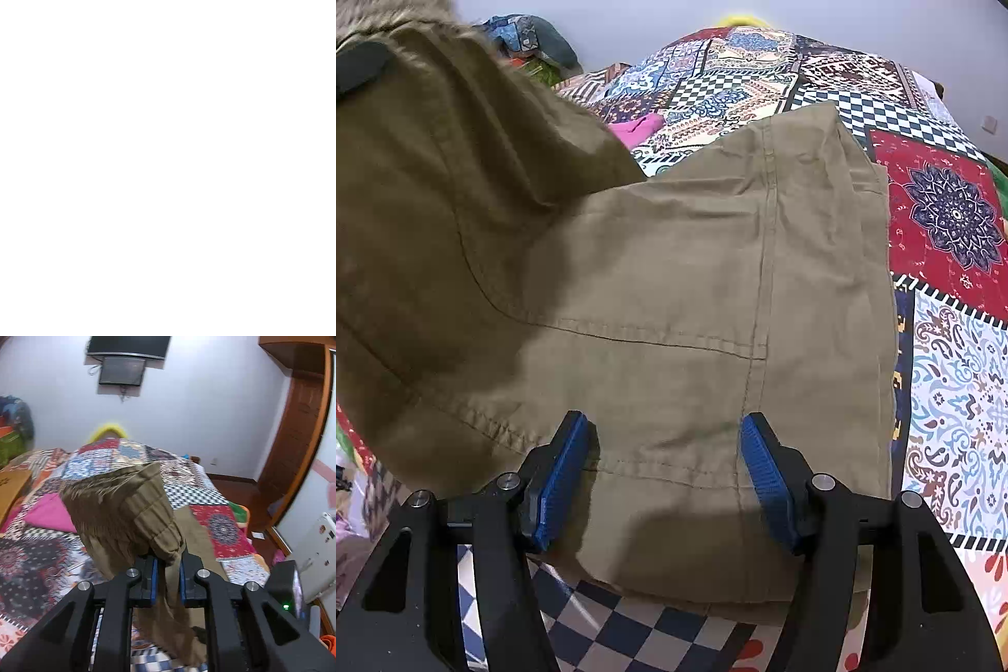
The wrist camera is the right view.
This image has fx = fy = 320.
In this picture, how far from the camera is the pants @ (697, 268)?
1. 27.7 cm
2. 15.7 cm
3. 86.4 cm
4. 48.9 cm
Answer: 2
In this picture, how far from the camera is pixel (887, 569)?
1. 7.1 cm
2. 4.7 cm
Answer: 2
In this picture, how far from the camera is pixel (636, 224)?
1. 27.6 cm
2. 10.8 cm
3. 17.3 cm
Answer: 3
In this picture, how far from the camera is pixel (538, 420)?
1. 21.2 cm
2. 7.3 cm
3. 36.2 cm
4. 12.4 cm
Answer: 4
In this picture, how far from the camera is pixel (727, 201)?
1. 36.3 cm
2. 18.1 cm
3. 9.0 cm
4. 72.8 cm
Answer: 2
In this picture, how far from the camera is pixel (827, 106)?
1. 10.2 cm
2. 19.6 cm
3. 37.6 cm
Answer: 2
